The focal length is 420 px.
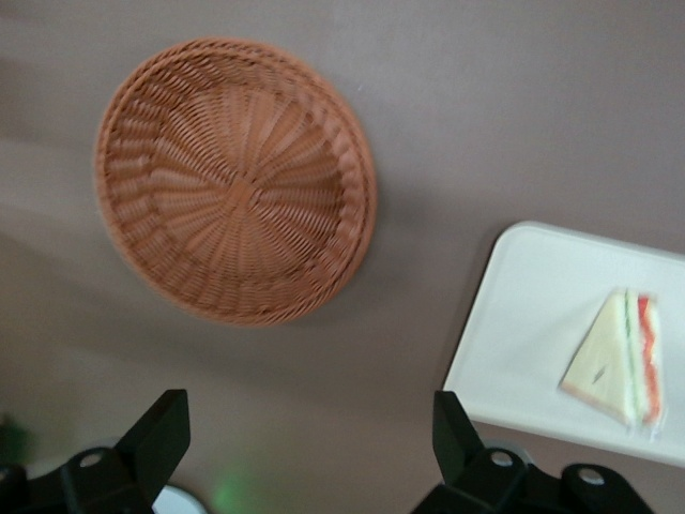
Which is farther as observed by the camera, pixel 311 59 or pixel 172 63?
pixel 311 59

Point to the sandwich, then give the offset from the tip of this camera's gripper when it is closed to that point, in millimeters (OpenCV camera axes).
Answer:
(621, 359), offset (309, 52, 281)

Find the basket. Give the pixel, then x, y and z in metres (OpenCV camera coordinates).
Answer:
(237,182), at (-0.120, -0.089, 0.460)

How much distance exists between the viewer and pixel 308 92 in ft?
1.28

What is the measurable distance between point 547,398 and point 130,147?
1.912ft

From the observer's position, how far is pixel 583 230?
0.46 metres

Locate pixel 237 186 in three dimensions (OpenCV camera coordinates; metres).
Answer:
(-0.120, -0.084, 0.461)

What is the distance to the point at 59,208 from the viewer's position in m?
0.50

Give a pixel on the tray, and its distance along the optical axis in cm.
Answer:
(535, 322), 50.3 cm

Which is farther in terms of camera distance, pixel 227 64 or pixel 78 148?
pixel 78 148

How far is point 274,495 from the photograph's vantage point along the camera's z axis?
0.64 meters

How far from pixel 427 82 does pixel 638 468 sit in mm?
584

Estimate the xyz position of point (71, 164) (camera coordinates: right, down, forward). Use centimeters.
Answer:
(-31.9, -11.4, 47.9)

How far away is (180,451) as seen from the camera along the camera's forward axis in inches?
5.58

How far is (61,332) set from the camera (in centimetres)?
56.1

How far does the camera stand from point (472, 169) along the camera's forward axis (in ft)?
1.47

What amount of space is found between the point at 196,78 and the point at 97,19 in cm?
12.8

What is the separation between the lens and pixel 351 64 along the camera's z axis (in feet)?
1.38

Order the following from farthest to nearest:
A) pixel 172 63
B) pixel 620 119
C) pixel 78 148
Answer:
1. pixel 78 148
2. pixel 620 119
3. pixel 172 63

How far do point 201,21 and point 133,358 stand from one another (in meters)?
0.43
